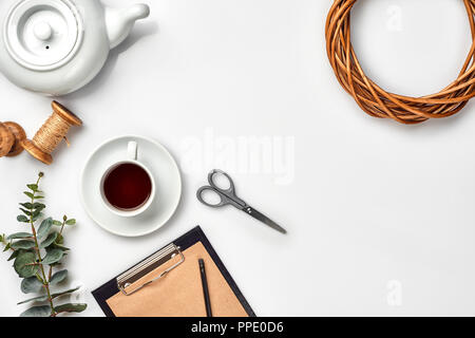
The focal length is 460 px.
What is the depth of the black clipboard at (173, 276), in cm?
95.1
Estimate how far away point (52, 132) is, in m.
0.88
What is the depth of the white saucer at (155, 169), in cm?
91.2
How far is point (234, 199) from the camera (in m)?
0.94
